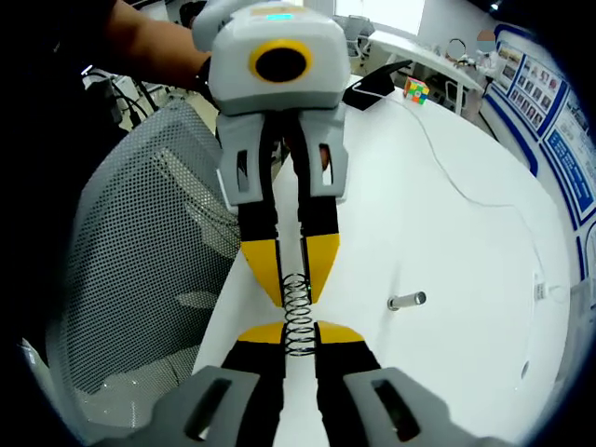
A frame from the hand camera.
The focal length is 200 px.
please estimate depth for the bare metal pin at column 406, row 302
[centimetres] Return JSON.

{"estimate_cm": 15.4}

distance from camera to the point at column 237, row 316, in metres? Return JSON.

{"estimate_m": 0.188}

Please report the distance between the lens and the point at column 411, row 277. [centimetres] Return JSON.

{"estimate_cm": 20.3}

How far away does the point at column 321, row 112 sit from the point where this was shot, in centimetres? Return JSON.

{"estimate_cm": 10.8}

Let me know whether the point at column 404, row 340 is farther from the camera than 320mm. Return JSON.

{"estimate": false}

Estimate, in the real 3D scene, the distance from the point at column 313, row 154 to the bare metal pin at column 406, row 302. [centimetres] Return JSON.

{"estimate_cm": 15.0}

